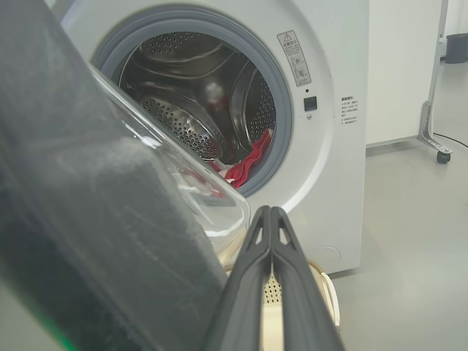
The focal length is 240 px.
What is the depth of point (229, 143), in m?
0.745
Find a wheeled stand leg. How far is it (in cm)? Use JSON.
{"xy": [443, 157], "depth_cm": 102.8}
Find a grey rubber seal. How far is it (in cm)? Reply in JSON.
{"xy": [161, 20], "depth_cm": 31.5}
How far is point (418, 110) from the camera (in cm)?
106.3
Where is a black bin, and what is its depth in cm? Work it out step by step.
Location: (458, 40)
Edges: (458, 63), (460, 34)
Size in pixels = √((460 - 458)² + (63 - 34)²) = 29 px
Actual size ≈ 29.6 cm
Depth = focal length × actual size / size in pixels = 240 × 29.6 / 29 = 245.0 cm
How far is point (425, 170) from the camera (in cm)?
100.6
